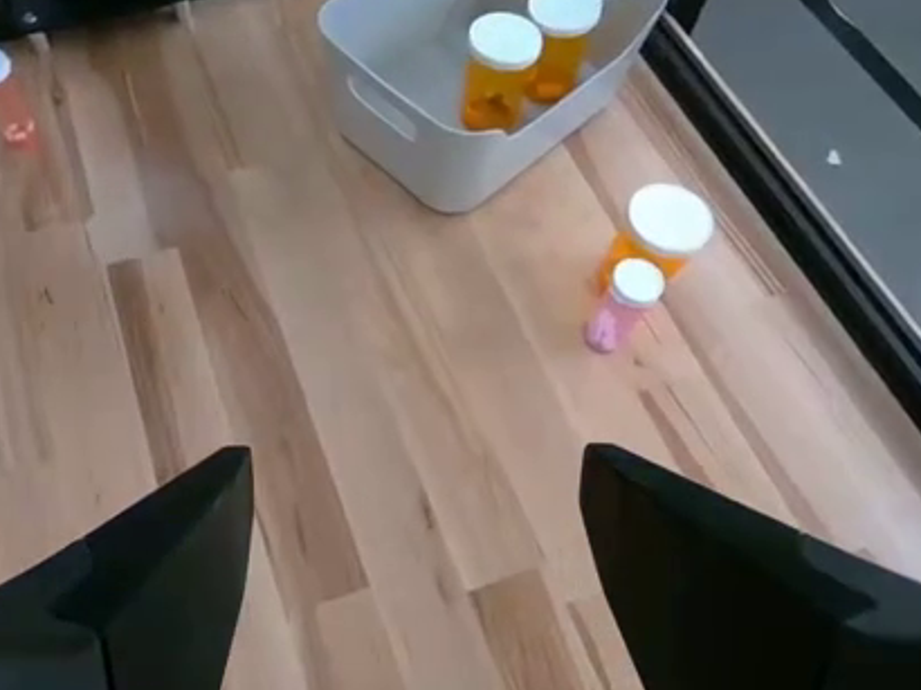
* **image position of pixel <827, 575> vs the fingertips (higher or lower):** lower
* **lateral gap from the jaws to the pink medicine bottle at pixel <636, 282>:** 0.13m to the right
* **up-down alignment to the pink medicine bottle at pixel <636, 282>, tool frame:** 0.04m down
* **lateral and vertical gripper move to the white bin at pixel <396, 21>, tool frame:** 0.01m to the right, 0.09m up
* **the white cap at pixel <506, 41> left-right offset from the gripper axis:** 0.08m to the right
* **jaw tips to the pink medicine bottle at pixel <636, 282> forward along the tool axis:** 0.27m
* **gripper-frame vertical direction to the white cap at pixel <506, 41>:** up
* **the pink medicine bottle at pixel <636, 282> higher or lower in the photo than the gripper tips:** higher
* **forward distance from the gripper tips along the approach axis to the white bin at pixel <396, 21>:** 0.43m
